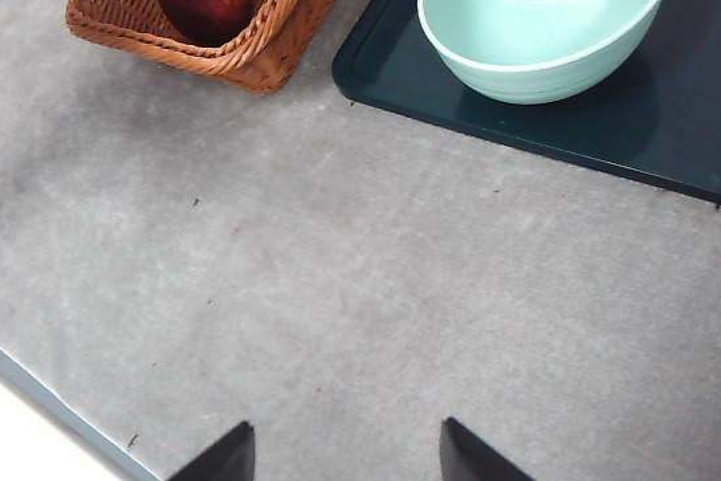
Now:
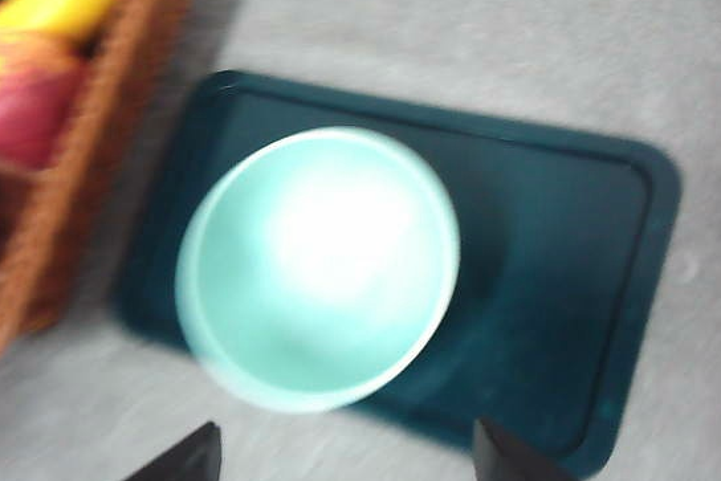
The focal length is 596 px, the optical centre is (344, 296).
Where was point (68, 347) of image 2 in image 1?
[290, 104]
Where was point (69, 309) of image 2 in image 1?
[296, 77]
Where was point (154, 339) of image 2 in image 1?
[366, 94]
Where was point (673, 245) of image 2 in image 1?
out of view
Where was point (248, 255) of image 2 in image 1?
[469, 10]
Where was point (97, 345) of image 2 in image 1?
[315, 102]
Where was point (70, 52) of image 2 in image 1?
out of view
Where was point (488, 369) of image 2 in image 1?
[679, 111]
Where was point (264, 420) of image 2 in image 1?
[453, 157]
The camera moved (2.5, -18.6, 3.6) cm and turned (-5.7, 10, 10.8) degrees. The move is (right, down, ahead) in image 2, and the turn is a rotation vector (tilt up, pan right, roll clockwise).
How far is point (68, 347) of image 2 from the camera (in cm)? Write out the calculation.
Same point in image 1: (290, 104)
Lens distortion: small
Without the rotation = (290, 104) rotated by (5.7, -10, -10.8) degrees = (134, 53)
Parallax in y = 53 - 347 = -294 px
Pixels from centre = 53 - 296 = -243 px
Depth = (focal length * move down - pixels from centre * move ahead) / parallax = (596 * (-18.6) - (-243) * 3.6) / (-294) = (-11085.6 - (-874.8)) / (-294) = -10210.8 / (-294) = 34.7 cm
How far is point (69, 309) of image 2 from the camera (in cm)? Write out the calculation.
Same point in image 1: (296, 77)
Lens distortion: small
Without the rotation = (296, 77) rotated by (5.7, -10, -10.8) degrees = (135, 22)
Parallax in y = 22 - 309 = -287 px
Pixels from centre = 22 - 296 = -274 px
Depth = (focal length * move down - pixels from centre * move ahead) / parallax = (596 * (-18.6) - (-274) * 3.6) / (-287) = (-11085.6 - (-986.4)) / (-287) = -10099.2 / (-287) = 35.2 cm
